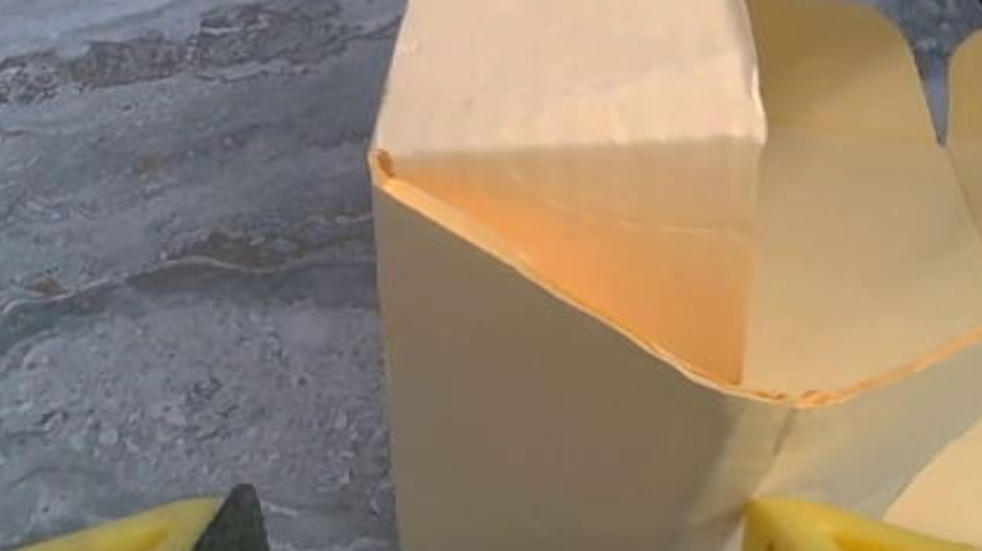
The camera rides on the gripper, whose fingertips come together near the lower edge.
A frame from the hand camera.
Relative to where the jaws point in the wrist view, the paper box near (694, 275) is 2.5 centimetres up.
Laterally, the paper box near (694, 275) lies away from the gripper tips by 2.0 centimetres right.
In camera coordinates, the paper box near (694, 275) has a depth of 9.3 centimetres.
